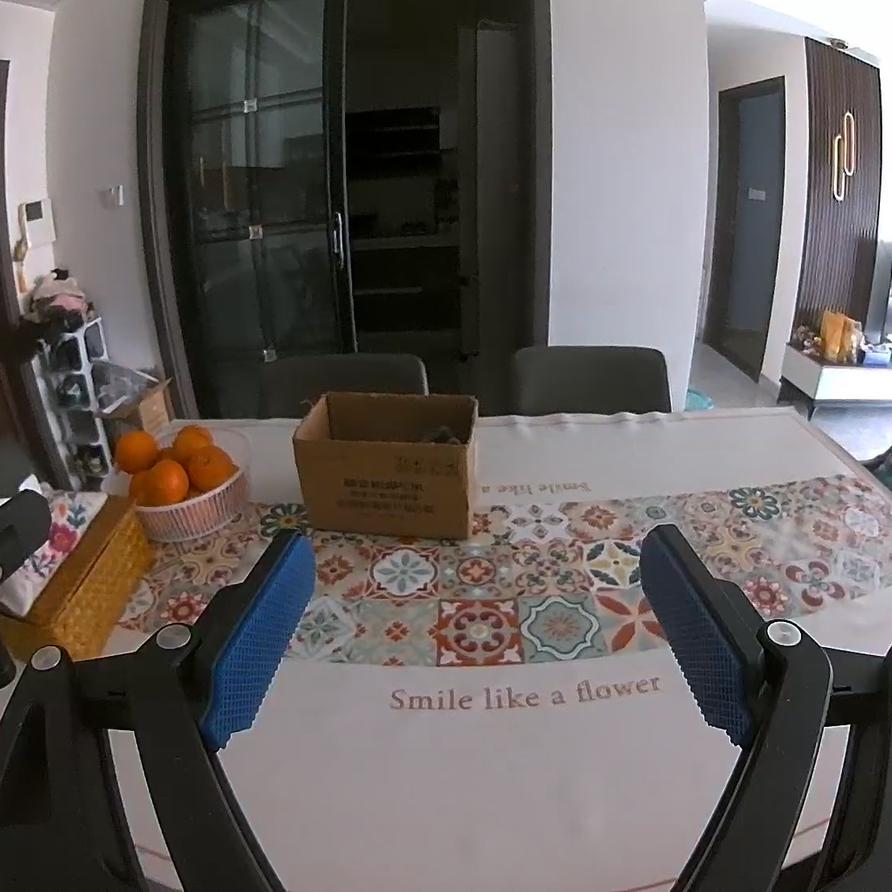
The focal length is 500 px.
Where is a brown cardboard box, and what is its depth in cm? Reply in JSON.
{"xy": [386, 465], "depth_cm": 60.6}
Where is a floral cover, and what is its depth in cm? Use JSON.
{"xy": [67, 527], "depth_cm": 43.9}
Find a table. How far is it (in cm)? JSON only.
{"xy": [468, 773], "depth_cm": 35.0}
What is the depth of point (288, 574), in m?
0.101
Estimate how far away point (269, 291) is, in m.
1.792
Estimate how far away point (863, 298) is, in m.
2.475
